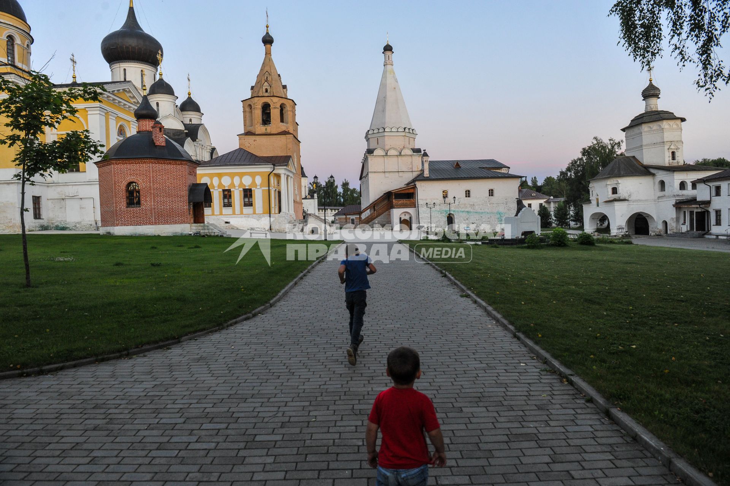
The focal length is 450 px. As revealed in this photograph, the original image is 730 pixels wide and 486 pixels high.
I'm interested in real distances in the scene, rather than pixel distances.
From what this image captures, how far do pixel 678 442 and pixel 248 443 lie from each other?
3.66 metres

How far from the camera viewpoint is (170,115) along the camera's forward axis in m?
46.2

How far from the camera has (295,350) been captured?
271 inches

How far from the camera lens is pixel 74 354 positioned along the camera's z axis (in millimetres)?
6371

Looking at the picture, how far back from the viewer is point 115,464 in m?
3.72

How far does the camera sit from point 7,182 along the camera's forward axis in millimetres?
32844

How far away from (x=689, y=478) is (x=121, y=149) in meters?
33.3

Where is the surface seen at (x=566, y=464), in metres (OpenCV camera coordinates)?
(1.64, 1.80, 3.65)

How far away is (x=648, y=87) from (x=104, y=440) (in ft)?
200

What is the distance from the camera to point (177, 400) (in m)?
5.02

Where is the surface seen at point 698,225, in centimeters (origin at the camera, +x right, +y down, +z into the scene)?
(3260, -171, 4366)

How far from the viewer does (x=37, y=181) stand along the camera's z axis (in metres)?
35.1

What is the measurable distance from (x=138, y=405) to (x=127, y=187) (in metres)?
28.5

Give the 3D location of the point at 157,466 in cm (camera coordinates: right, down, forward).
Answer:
(-172, 184, 370)

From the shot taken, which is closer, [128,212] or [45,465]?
[45,465]

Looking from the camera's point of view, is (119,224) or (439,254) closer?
(439,254)

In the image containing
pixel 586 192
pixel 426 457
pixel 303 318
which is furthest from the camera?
pixel 586 192

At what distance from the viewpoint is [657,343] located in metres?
6.46

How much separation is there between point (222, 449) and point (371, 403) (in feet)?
5.38

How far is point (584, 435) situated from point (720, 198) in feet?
152

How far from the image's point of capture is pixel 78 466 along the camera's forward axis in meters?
3.71

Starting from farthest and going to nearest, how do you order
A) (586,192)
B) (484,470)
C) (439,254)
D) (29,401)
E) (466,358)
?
(586,192), (439,254), (466,358), (29,401), (484,470)

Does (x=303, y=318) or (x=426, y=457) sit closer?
(x=426, y=457)
